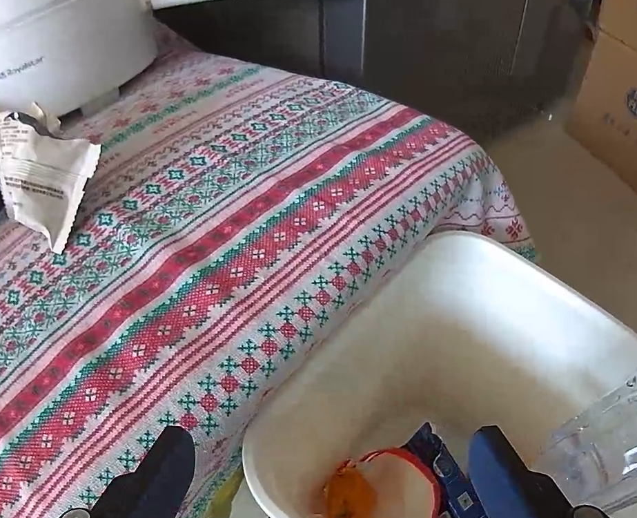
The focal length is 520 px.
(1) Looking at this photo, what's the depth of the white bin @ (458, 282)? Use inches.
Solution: 11.9
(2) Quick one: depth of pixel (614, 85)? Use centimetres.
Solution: 72.8
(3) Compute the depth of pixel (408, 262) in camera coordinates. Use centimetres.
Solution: 25.9
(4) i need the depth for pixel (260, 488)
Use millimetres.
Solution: 174
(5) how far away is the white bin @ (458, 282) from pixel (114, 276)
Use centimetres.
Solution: 23.1
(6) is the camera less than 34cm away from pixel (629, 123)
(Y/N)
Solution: N
